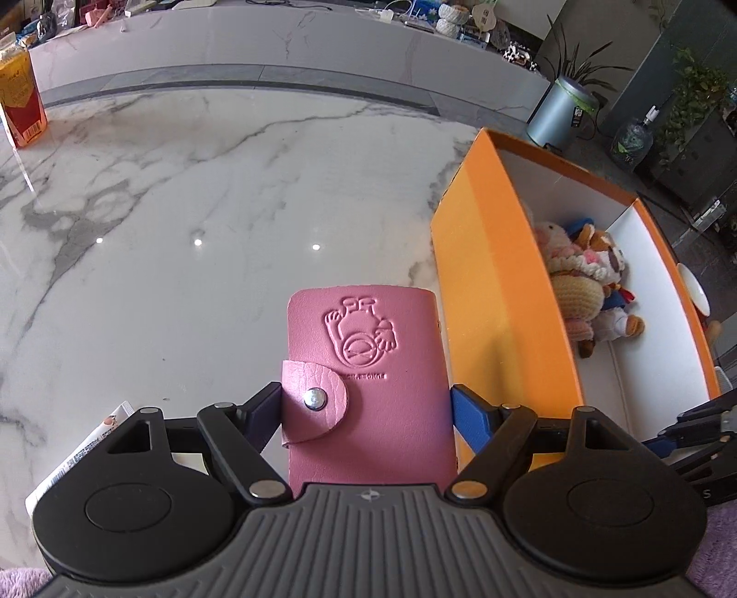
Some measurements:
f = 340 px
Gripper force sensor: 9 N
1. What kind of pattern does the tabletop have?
Grey marble veining on white
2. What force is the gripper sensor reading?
The gripper force sensor reads 9 N.
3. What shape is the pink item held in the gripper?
It is a flat rectangle with rounded corners.
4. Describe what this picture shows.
A black gripper holds a pink case with a snap flap over a white marble-patterned table, next to an orange box with stuffed toys inside.
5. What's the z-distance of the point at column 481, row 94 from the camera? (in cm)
138
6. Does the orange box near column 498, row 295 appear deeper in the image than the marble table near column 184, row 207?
no
